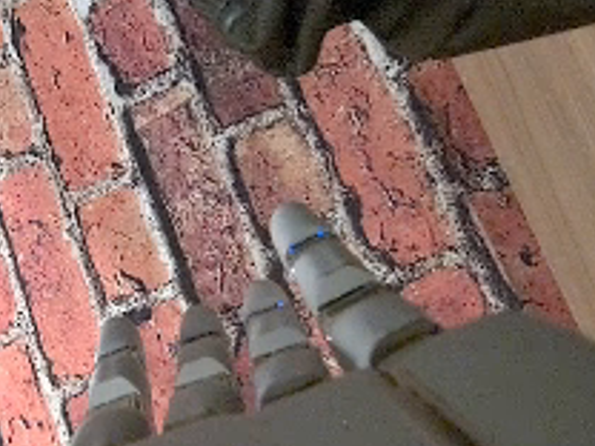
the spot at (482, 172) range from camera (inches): 21
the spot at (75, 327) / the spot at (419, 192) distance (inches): 11
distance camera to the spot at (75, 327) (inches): 20
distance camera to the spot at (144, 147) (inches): 21
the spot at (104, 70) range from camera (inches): 21
